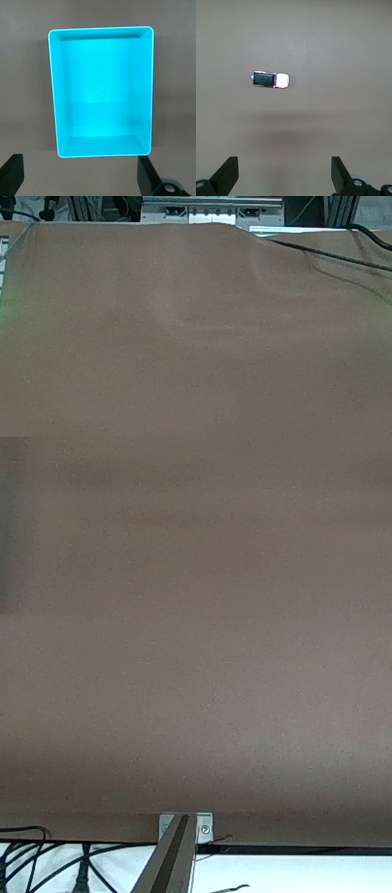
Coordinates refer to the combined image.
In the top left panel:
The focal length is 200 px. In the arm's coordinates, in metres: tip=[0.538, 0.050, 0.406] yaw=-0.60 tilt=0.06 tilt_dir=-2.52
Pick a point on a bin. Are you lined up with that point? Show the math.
Bin: pixel (101, 93)
Spot straight below the gripper: (92, 85)
Gap right in the image ≈ 0.025 m
Gap up in the image ≈ -0.023 m
Image right, in the arm's axes = (cos(yaw), sin(yaw)) = (cos(-0.60), sin(-0.60)) = (0.825, -0.565)
Image up, in the arm's axes = (-sin(yaw), cos(yaw)) = (0.565, 0.825)
Move = gap right * image right + gap up * image up = 0.025 * (0.825, -0.565) + (-0.023) * (0.565, 0.825) = (0.008, -0.033) m
Goal = tip + move = (0.538, 0.050) + (0.008, -0.033) = (0.546, 0.017) m
Length of the move = sqrt(0.008^2 + (-0.033)^2) = 0.034 m
Lined up (within 0.02 m)? 0.034 >= 0.02, so no
